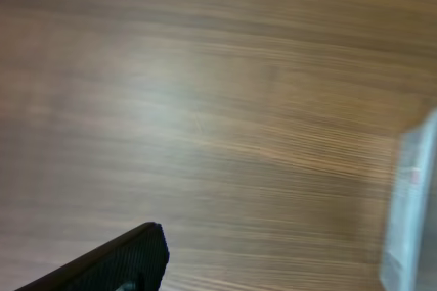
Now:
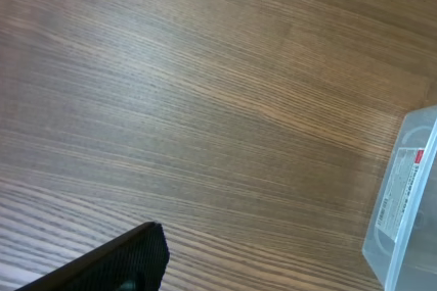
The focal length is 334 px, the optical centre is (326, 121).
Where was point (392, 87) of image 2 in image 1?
[385, 110]
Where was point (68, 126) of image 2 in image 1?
[85, 195]
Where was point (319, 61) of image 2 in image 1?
[310, 97]
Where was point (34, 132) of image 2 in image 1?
[56, 205]
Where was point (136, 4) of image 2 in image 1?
[134, 74]
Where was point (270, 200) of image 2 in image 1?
[281, 240]
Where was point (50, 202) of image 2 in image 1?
hidden
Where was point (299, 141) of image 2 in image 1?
[301, 177]
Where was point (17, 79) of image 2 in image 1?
[39, 158]
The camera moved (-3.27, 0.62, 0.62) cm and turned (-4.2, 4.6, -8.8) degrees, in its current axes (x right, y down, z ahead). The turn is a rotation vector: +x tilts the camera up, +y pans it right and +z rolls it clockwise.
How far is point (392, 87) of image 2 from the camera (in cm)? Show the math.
Match in image 1: (385, 110)
Lens distortion: small
Without the rotation = (385, 110) rotated by (4.2, -4.6, 8.8) degrees = (361, 93)
Shift in x = 361 - 392 = -31 px
Pixels from centre = 361 - 326 = 35 px
Depth = (focal length × move right - pixels from centre × move ahead) / shift = (334 × (-3.27) - 35 × 0.62) / (-31) = (-1092.18 - 21.7) / (-31) = -1113.88 / (-31) = 35.9 cm
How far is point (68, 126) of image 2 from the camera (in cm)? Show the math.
Match in image 1: (85, 195)
Lens distortion: small
Without the rotation = (85, 195) rotated by (4.2, -4.6, 8.8) degrees = (37, 132)
Shift in x = 37 - 68 = -31 px
Pixels from centre = 37 - 326 = -289 px
Depth = (focal length × move right - pixels from centre × move ahead) / shift = (334 × (-3.27) - (-289) × 0.62) / (-31) = (-1092.18 - (-179.18)) / (-31) = -913 / (-31) = 29.5 cm
